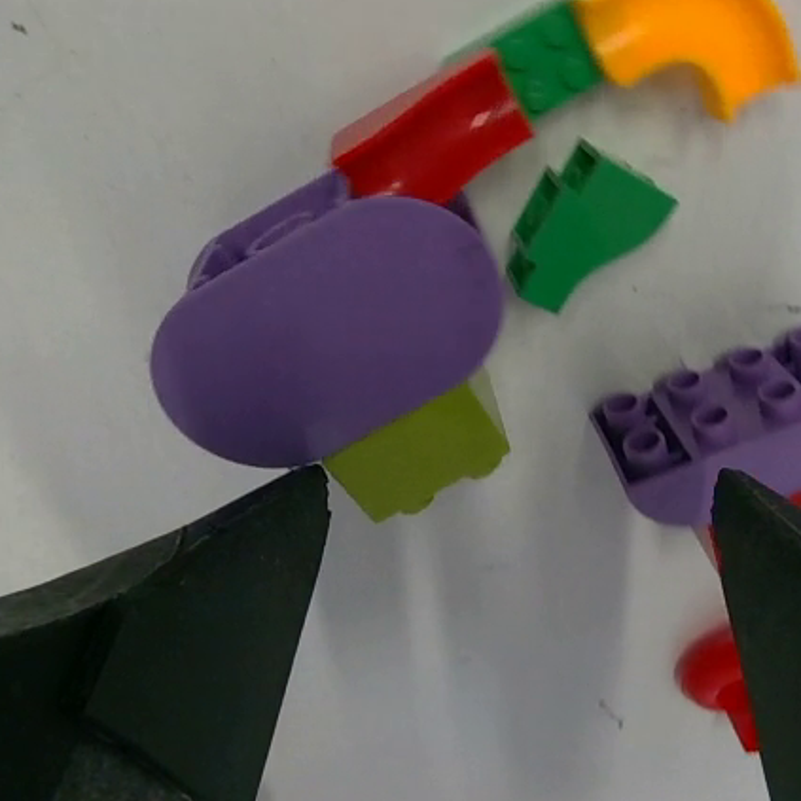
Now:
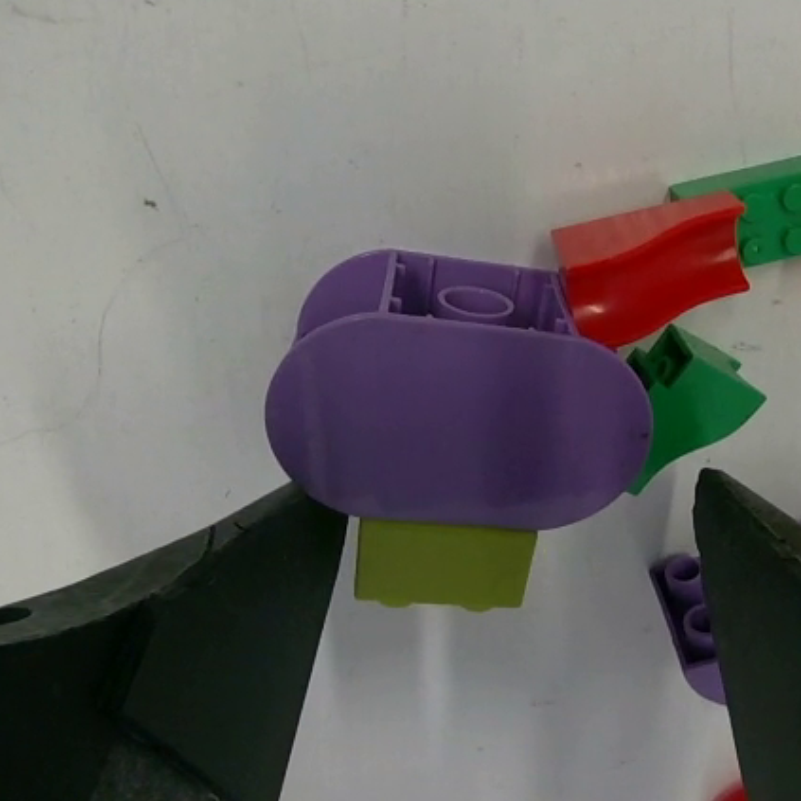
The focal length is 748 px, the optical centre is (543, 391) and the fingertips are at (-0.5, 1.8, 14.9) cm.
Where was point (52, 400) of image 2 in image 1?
out of view
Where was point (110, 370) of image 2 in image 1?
[4, 225]
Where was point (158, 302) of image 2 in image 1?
[44, 143]
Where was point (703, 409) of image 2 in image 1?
[612, 215]
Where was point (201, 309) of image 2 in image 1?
[92, 149]
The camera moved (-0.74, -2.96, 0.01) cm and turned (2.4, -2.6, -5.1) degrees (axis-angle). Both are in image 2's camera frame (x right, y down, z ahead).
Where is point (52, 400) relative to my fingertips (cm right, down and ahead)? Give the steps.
Match in image 1: out of view, so can't triangulate
Depth by eye ≈ 14.4 cm
Right of the camera = (x − centre x) × depth / focal length = (52 − 543) × 14.4 / 748 = -9.5 cm
Down from the camera = (y − centre y) × depth / focal length = (400 − 391) × 14.4 / 748 = 0.2 cm
From the fingertips = (right, down, depth) − fingertips = (-9.5, 0.2, 14.4) − (-0.5, 1.8, 14.9) = (-9.0, -1.6, -0.5) cm
Would closing now pinch that exact spot? no
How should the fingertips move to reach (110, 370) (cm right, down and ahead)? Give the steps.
Match in image 1: (4, 225)
Lens distortion: small
With the camera's turn undone = (4, 225) rotated by (-2.4, 2.6, 5.1) degrees = (73, 218)
Shift in y = 218 − 370 = -152 px
Pixels from centre = 218 − 391 = -173 px
Depth = (focal length × move down − pixels from centre × move ahead) / shift = (748 × (-2.96) − (-173) × 0.01) / (-152) = (-2214.08 − (-1.73)) / (-152) = -2212.35 / (-152) = 14.6 cm
Right of the camera = (x − centre x) × depth / focal length = (110 − 543) × 14.6 / 748 = -8.5 cm
Down from the camera = (y − centre y) × depth / focal length = (370 − 391) × 14.6 / 748 = -0.4 cm
From the fingertips = (right, down, depth) − fingertips = (-8.5, -0.4, 14.6) − (-0.5, 1.8, 14.9) = (-8.0, -2.2, -0.3) cm
Would closing now pinch that exact spot? no
